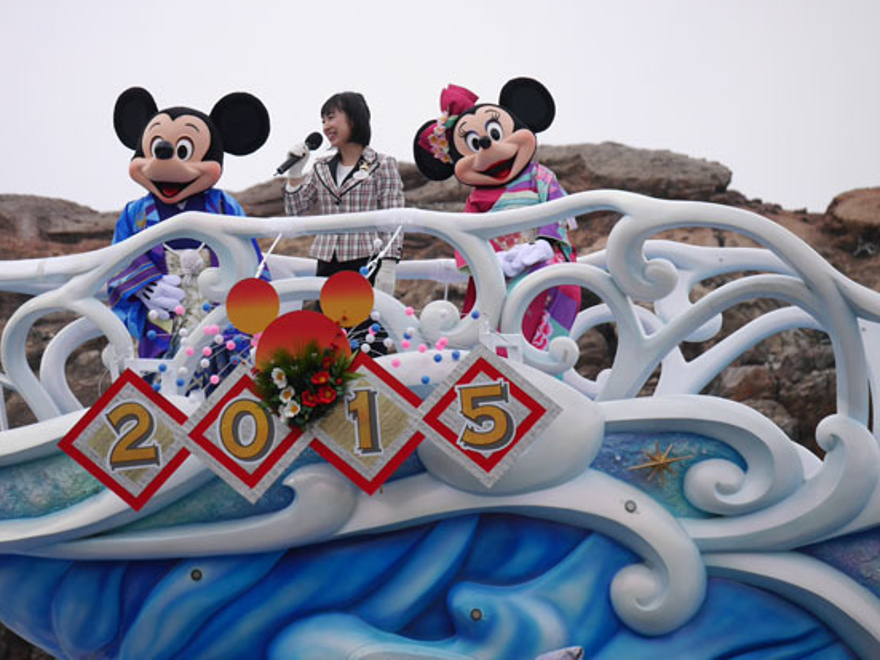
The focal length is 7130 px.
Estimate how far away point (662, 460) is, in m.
32.155
